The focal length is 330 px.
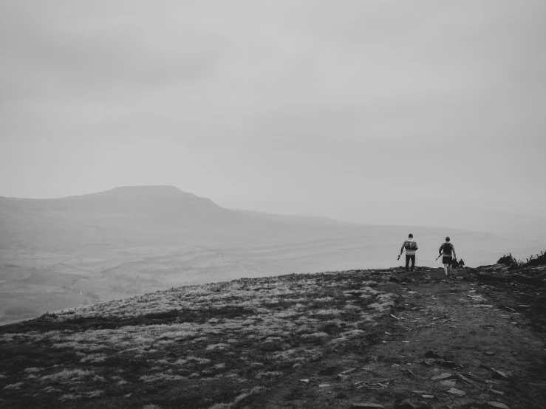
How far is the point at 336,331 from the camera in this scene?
1914 centimetres

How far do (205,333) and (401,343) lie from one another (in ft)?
38.7

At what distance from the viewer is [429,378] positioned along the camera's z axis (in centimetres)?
1185

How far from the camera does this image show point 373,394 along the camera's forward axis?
10812 millimetres

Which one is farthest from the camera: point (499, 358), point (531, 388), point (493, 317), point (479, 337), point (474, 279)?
point (474, 279)

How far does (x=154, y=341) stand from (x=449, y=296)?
20819mm

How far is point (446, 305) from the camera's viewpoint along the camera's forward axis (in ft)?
73.0

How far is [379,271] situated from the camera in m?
40.1

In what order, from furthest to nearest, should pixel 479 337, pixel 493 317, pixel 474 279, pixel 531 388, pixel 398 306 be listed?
pixel 474 279, pixel 398 306, pixel 493 317, pixel 479 337, pixel 531 388

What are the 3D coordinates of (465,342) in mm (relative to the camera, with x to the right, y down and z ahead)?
(8973, 6471, 15430)

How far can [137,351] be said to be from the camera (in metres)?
18.3

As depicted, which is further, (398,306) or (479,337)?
(398,306)

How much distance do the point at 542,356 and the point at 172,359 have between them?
16469mm

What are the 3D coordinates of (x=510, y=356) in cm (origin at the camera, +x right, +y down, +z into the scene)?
(970, 622, 1347)

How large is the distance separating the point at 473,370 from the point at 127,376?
14.4m

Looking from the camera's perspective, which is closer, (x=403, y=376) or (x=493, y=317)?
(x=403, y=376)

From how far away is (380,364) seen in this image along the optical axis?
537 inches

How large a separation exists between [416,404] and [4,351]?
2183cm

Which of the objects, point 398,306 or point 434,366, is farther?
point 398,306

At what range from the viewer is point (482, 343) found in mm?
15156

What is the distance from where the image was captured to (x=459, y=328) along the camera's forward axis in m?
17.6

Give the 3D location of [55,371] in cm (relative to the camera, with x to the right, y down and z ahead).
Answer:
(-1047, 804, 1588)

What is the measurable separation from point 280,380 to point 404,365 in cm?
501
